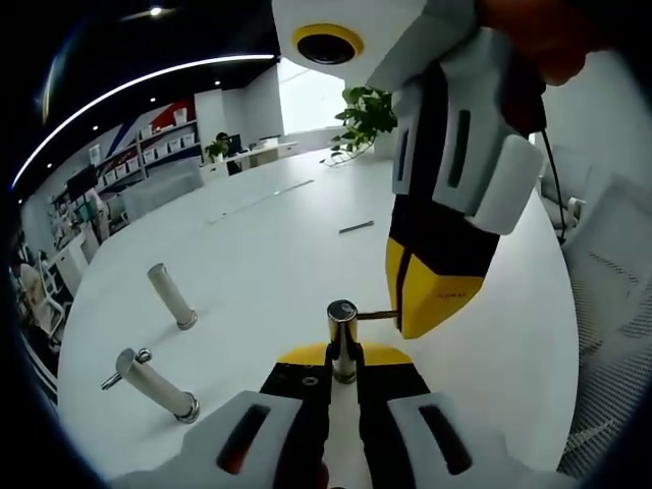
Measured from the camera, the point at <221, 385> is 11.2 cm away.
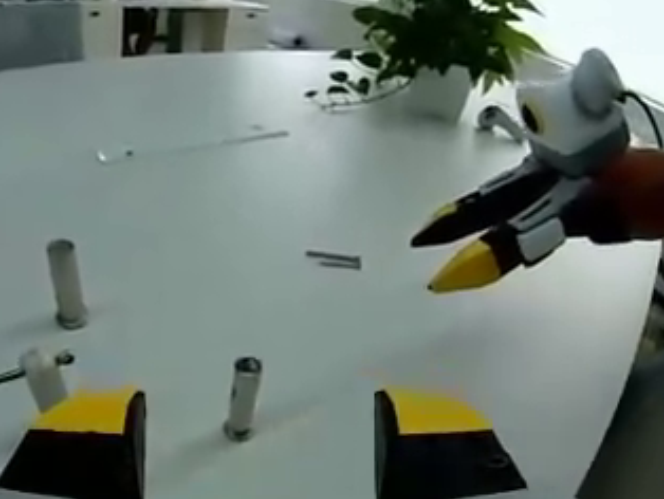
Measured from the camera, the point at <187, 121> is 64.8 cm away.
